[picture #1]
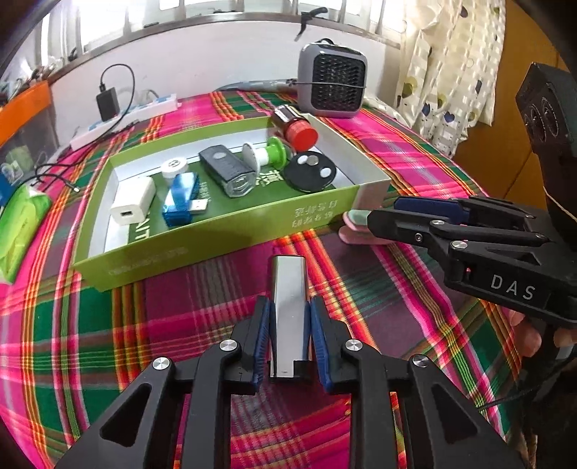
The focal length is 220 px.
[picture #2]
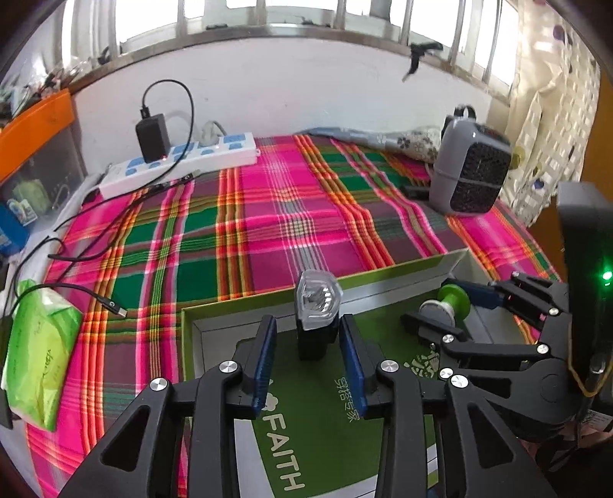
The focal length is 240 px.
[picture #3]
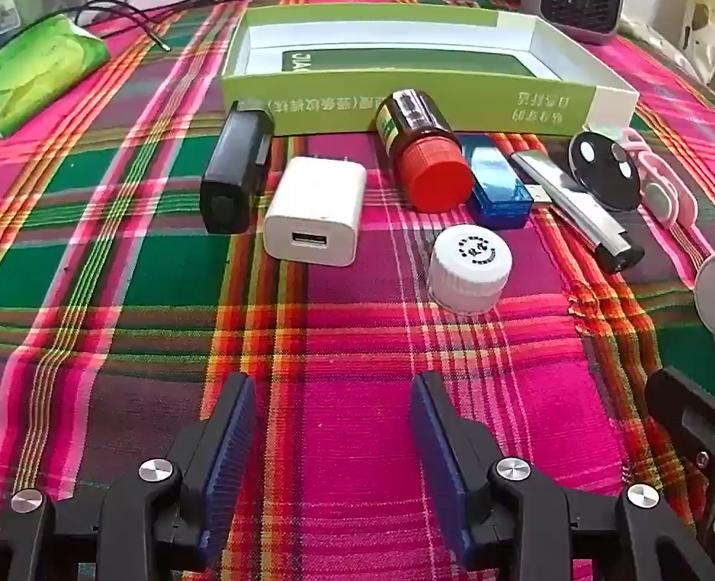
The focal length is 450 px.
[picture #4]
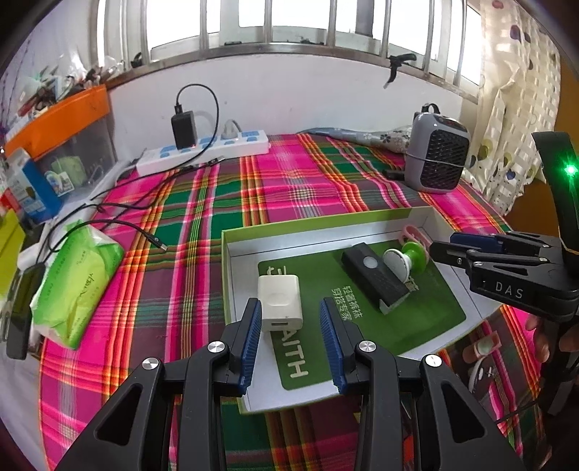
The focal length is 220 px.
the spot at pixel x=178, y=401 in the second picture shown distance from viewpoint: 6.2 cm
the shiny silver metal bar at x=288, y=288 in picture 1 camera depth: 12.6 cm
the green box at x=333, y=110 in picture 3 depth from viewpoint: 20.6 cm
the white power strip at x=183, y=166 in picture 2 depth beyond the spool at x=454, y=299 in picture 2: 12.4 cm
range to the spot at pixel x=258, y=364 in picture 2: 7.9 cm
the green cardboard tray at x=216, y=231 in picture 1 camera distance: 12.5 cm
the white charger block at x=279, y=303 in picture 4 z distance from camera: 15.6 cm
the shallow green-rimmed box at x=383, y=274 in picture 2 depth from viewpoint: 16.5 cm
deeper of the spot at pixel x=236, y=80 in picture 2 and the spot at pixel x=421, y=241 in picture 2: the spot at pixel x=236, y=80 in picture 2
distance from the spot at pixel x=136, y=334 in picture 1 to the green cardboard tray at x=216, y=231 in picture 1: 8.4 cm
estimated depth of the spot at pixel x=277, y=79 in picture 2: 31.9 cm
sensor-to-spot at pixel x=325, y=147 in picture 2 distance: 36.5 cm
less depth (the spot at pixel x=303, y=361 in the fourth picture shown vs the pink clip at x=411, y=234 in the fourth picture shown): the spot at pixel x=303, y=361 in the fourth picture shown
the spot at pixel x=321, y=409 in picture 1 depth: 9.3 cm
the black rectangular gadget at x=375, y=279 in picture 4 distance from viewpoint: 17.0 cm
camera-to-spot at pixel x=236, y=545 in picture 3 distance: 9.7 cm
